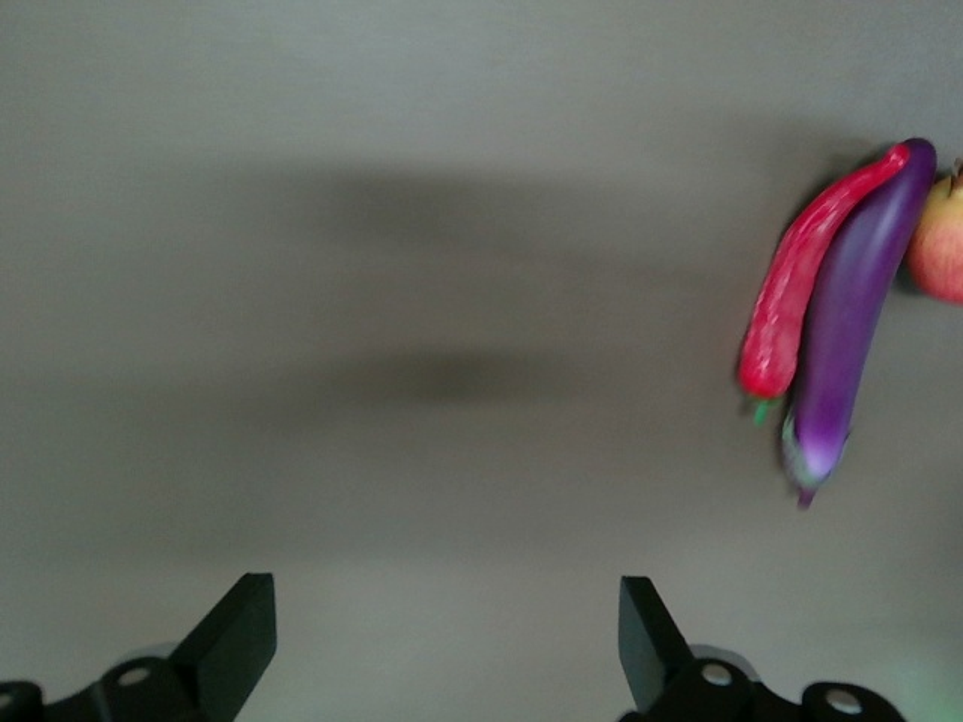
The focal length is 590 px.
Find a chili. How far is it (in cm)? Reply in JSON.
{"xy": [795, 279], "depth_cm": 34.7}
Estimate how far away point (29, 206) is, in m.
0.290
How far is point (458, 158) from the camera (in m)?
0.309
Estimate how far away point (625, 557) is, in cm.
44.6
